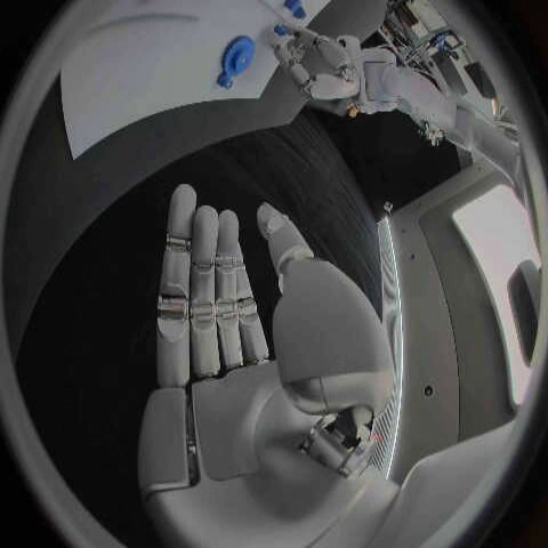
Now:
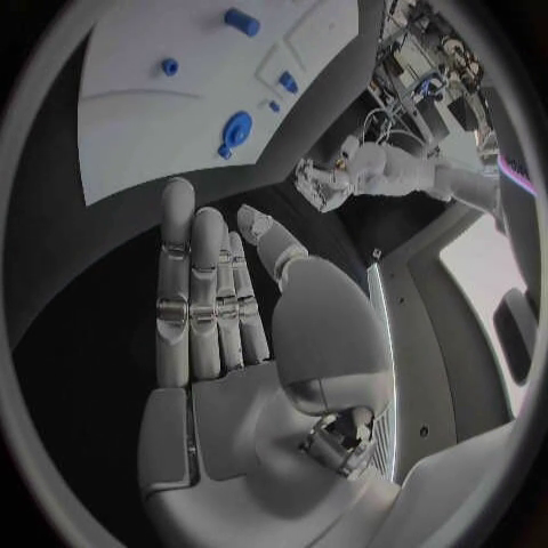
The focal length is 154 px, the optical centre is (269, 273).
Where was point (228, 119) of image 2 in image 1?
[228, 42]
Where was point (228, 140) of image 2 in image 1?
[229, 68]
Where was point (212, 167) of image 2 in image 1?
[211, 100]
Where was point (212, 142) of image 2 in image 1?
[211, 69]
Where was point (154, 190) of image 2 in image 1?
[148, 128]
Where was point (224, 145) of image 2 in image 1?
[224, 73]
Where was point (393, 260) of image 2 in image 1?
[404, 216]
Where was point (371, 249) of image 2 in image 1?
[382, 202]
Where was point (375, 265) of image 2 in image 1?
[385, 218]
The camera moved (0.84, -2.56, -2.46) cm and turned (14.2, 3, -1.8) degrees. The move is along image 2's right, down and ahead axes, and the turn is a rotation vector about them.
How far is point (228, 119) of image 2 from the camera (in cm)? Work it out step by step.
Same point in image 1: (228, 42)
Lens distortion: too large to triangulate
Depth by eye ≈ 20.2 cm
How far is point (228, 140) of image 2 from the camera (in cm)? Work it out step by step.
Same point in image 1: (229, 68)
Lens distortion: too large to triangulate
Depth by eye ≈ 23.1 cm
